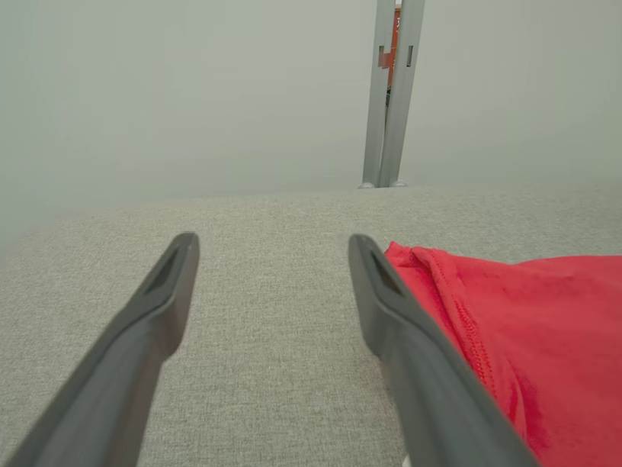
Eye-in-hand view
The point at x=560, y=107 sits 76.2 cm from the camera.
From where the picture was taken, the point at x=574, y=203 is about 44.6 cm away.
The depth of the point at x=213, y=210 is 42.2 cm.
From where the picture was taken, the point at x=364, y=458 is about 19.9 cm away.
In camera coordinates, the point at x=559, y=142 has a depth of 80.2 cm.
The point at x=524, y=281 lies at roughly 25.6 cm from the camera.
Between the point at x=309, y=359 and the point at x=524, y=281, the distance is 14.7 cm.
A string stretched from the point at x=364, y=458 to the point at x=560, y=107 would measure 80.4 cm.
